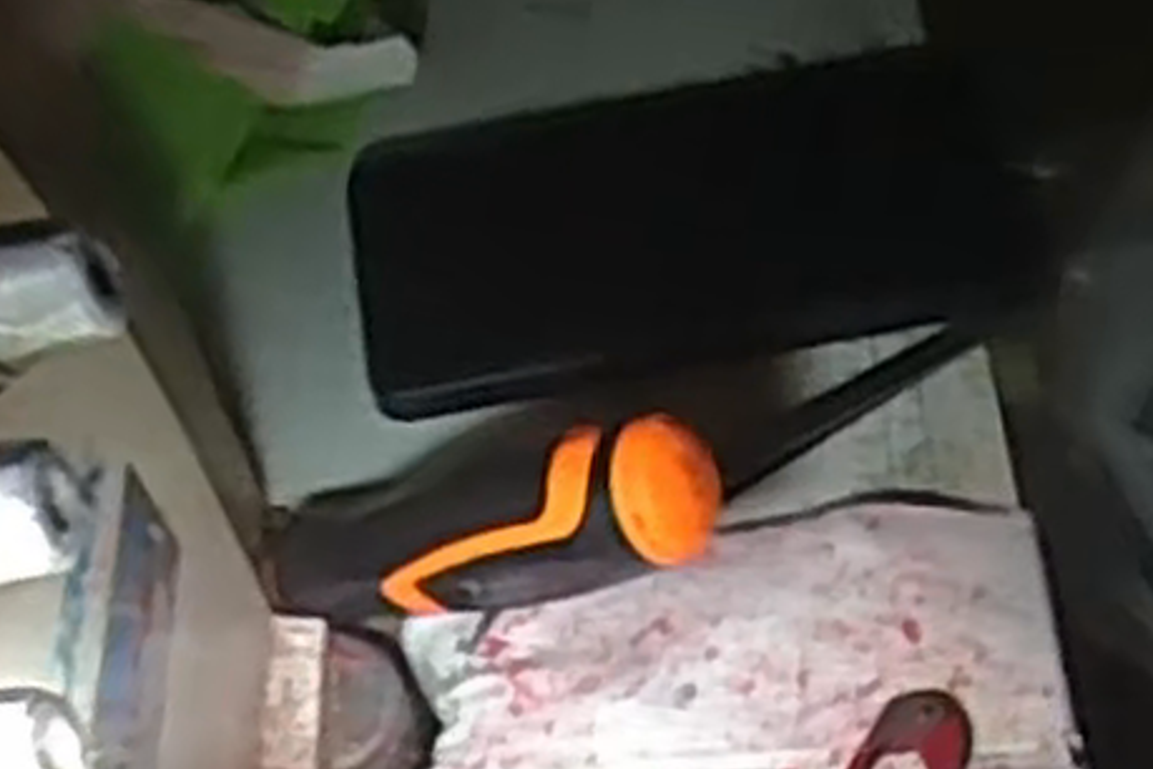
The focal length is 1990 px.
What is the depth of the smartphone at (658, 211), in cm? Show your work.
Edge pixels: (357, 302), (1036, 179)
Real size across the view: about 17.0 cm
Size in the image = sqrt((1036 - 357)^2 + (302 - 179)^2) = 690 px
Depth = focal length * real size / size in the image = 1990 * 17.0 / 690 = 49.0 cm
